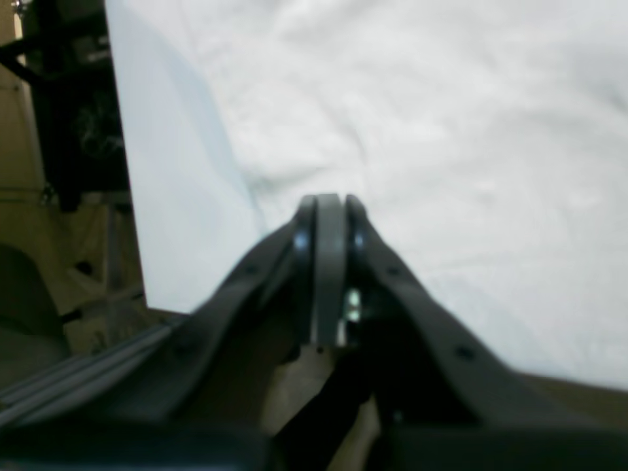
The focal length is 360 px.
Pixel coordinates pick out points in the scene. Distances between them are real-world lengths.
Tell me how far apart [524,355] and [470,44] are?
0.12 meters

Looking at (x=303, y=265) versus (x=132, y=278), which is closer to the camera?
(x=303, y=265)

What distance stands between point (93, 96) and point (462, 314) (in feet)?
3.04

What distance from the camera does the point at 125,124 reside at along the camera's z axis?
0.744 feet

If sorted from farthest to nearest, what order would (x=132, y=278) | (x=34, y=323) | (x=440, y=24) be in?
(x=132, y=278) → (x=34, y=323) → (x=440, y=24)

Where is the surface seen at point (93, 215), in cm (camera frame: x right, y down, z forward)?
(-82.4, -7.5, 134.9)

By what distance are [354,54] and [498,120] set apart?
0.07 metres

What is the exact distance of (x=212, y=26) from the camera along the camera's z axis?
0.18m

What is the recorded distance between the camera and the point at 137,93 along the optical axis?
0.715ft

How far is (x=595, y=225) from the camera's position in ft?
0.41

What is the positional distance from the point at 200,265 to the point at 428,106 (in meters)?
0.15

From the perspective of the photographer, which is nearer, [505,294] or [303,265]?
[303,265]

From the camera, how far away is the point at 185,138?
206 mm

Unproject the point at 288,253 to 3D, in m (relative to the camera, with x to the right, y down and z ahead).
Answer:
(-0.007, 0.005, 0.097)

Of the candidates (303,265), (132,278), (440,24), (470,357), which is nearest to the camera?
(470,357)

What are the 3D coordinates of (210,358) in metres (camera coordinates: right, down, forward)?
(-0.018, 0.022, 0.063)

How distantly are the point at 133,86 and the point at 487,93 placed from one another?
19.9 centimetres

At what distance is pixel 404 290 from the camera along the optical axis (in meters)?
0.08

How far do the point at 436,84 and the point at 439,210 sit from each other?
0.167 feet

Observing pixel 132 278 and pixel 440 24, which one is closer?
pixel 440 24

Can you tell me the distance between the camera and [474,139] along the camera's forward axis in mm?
138

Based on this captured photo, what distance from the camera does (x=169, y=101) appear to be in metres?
0.21

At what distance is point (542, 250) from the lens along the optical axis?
13.4 cm
